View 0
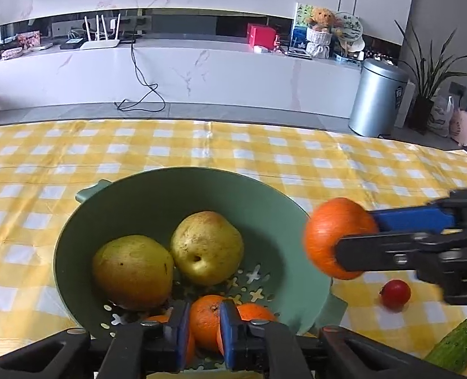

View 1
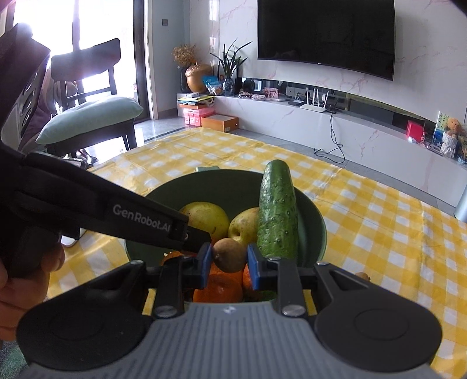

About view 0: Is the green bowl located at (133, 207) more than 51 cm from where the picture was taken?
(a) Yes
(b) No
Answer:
b
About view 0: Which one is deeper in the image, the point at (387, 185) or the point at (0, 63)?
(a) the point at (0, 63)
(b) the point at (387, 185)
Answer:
a
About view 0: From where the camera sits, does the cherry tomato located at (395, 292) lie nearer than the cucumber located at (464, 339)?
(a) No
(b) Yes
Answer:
a
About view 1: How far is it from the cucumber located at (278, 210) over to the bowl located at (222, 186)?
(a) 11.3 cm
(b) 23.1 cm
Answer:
a
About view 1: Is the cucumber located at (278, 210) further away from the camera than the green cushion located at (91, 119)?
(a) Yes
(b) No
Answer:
b
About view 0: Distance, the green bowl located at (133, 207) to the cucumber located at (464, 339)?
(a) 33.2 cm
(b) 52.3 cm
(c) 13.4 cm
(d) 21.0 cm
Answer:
a
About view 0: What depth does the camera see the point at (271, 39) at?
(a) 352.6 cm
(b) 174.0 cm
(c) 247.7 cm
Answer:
b
